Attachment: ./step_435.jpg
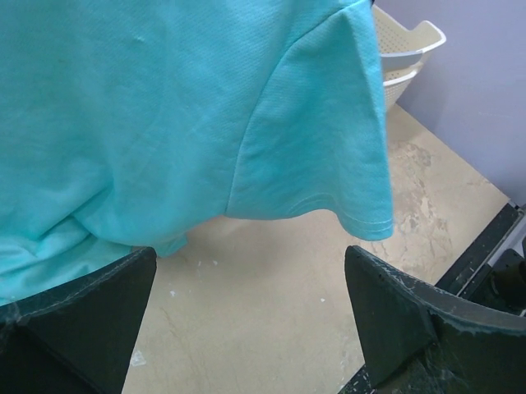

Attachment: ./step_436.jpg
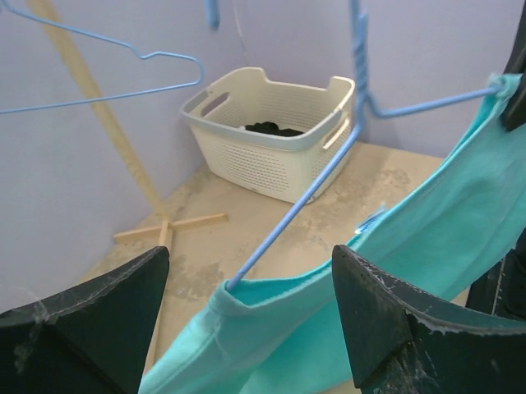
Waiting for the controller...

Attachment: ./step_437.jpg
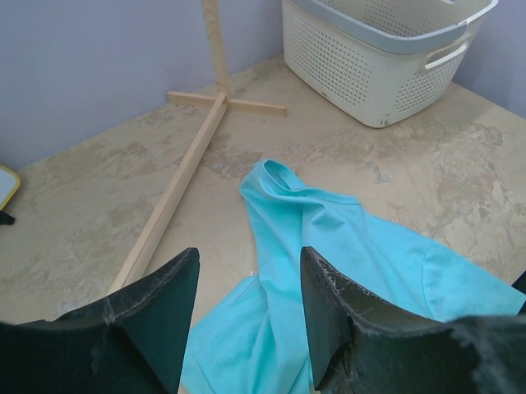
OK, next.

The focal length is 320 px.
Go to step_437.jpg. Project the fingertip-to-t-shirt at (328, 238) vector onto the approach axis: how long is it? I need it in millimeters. 167 mm.
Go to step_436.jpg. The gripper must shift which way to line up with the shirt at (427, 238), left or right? Right.
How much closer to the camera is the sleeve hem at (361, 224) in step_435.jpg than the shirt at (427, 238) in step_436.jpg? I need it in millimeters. 55 mm.
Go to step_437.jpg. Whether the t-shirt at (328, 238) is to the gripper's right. Yes.
